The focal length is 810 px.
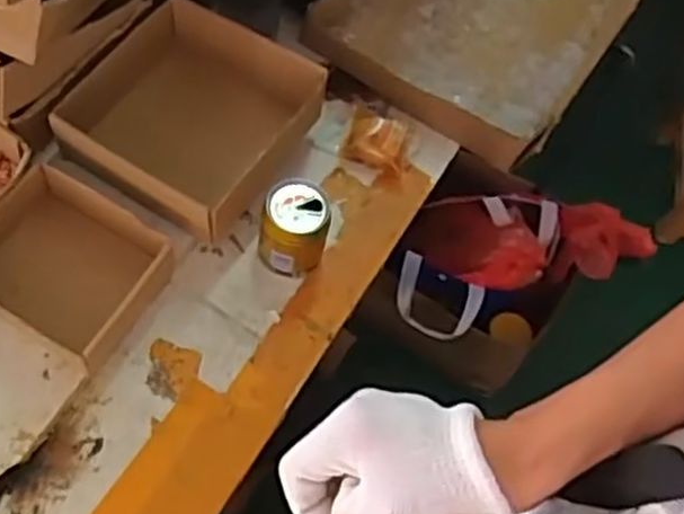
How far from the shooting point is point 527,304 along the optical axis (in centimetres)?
129.5

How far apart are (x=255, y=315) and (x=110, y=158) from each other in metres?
0.201

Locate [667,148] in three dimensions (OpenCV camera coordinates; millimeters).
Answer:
(658, -225, 1728)

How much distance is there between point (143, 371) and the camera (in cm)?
72.7

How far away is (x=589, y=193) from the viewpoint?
1.774 metres

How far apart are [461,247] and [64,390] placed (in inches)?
27.50

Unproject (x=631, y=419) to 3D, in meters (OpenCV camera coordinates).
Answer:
(0.135, 0.076, 0.407)

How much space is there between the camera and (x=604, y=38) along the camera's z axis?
3.110 feet

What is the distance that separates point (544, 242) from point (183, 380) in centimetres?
72.9

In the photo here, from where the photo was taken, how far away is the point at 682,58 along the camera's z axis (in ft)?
5.588

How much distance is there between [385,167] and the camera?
2.755 feet

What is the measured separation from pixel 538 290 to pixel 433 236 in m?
0.184

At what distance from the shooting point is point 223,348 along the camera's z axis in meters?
0.743

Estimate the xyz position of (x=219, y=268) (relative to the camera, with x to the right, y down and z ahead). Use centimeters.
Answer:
(-12.0, 1.2, 78.3)

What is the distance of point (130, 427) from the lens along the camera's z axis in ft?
2.288

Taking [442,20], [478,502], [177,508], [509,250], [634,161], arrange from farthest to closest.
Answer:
[634,161]
[509,250]
[442,20]
[177,508]
[478,502]

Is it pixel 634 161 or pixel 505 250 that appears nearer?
pixel 505 250

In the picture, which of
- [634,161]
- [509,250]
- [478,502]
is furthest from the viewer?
[634,161]

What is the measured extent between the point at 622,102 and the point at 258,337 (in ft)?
3.851

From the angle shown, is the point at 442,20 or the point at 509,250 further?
the point at 509,250

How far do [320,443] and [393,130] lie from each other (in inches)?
18.88

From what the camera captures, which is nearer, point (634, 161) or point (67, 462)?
point (67, 462)

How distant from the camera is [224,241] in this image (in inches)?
31.23
